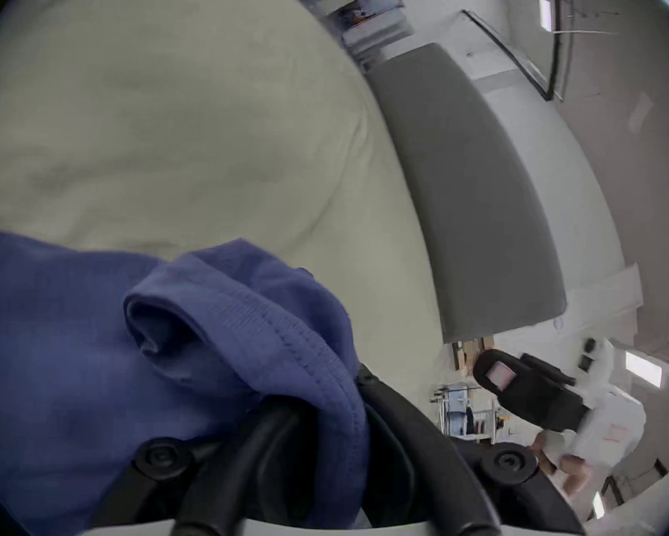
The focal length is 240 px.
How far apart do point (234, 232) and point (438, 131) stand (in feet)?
3.294

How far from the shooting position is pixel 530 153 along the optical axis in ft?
15.531

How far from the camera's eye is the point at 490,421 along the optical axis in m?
2.324

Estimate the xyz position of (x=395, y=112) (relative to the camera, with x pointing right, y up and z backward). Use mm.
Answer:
(289, 747, -958)

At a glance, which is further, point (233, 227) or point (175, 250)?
point (233, 227)

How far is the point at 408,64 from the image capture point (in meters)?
0.910

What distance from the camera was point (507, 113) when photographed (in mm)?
5086

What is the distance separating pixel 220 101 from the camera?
7.25 inches

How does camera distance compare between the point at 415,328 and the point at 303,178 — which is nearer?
the point at 303,178

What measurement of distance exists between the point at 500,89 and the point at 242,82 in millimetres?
9523

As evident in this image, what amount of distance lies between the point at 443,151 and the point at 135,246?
3.349 ft

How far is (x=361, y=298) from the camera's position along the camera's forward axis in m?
0.330

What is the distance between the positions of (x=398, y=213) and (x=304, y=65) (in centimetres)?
45.5

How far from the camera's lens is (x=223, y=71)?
0.192 meters

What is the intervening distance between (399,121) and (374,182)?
2.186 feet

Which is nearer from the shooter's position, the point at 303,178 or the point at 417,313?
the point at 303,178

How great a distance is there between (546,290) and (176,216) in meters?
0.964

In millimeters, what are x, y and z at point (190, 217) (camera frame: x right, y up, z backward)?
(-102, 36, -146)

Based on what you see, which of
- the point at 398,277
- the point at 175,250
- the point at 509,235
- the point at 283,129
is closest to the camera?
the point at 175,250

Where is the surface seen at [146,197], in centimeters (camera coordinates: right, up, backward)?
(-12.3, 4.5, -11.8)

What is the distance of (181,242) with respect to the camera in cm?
13.6

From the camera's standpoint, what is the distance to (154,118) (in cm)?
12.4

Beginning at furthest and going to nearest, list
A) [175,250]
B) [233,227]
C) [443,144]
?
[443,144]
[233,227]
[175,250]
